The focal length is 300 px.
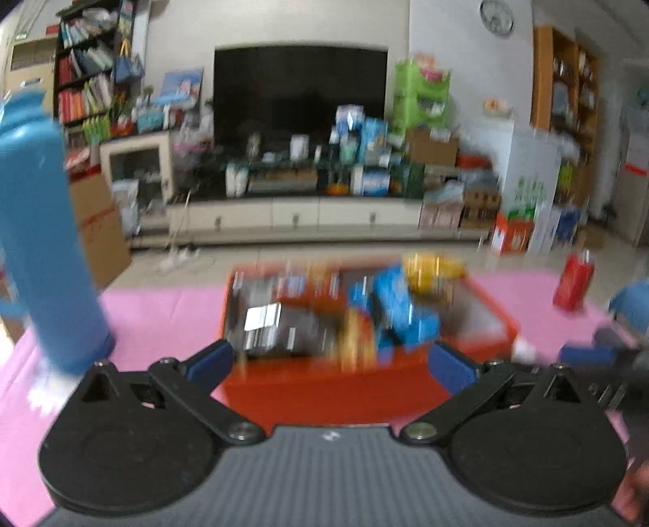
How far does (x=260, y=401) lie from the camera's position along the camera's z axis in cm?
23.1

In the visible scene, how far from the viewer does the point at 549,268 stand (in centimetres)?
157.3

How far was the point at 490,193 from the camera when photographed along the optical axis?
5.265ft

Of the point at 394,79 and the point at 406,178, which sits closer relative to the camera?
the point at 406,178

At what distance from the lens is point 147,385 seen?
78 millimetres

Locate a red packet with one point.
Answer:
[574,284]

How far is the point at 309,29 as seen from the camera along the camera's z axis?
5.160ft

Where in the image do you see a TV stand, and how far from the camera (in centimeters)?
(292, 215), 152.9 centimeters

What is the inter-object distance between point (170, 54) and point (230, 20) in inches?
19.00

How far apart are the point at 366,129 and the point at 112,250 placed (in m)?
1.49

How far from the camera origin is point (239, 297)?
1.020 feet

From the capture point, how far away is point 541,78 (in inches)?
67.19

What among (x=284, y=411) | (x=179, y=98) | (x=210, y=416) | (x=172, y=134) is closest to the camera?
(x=210, y=416)

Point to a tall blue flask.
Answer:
[45,251]

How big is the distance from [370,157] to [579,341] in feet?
4.51

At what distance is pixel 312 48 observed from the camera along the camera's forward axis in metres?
1.39

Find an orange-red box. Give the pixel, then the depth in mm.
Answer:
(325, 389), 232 mm

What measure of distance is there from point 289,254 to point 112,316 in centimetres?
117.4

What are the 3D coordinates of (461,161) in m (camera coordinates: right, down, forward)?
(0.778, -0.660, 1.649)

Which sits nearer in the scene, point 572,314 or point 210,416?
point 210,416

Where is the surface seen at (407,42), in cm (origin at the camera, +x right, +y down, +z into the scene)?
(53.5, -164.6, 168.8)
